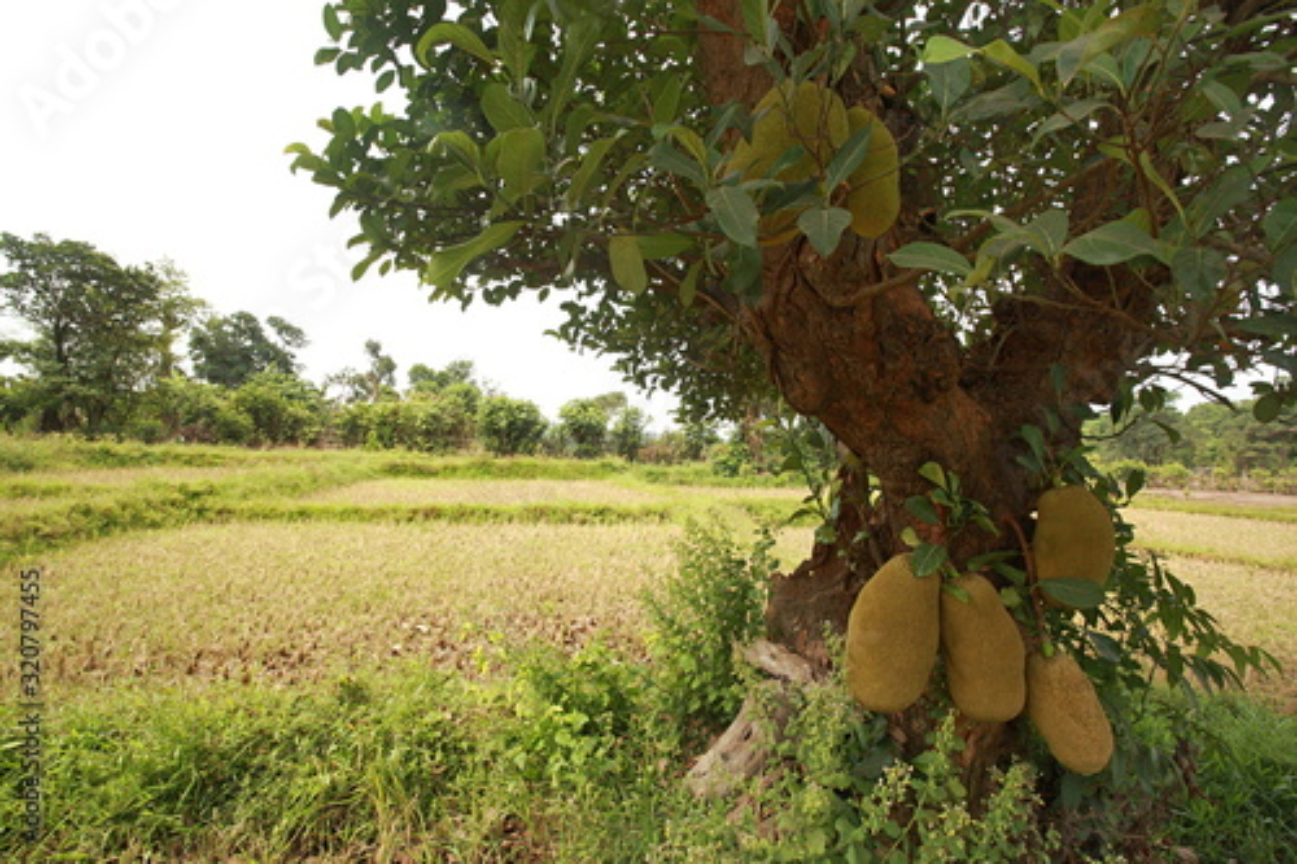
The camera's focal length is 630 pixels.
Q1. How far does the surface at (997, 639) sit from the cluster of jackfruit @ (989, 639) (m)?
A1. approximately 0.02 m

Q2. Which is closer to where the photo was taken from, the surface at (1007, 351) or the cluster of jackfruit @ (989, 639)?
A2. the cluster of jackfruit @ (989, 639)

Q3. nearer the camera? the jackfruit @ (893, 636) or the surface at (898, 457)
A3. the jackfruit @ (893, 636)

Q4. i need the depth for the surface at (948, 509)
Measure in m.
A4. approximately 1.94 m

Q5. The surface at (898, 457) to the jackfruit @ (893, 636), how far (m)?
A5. approximately 0.57 m

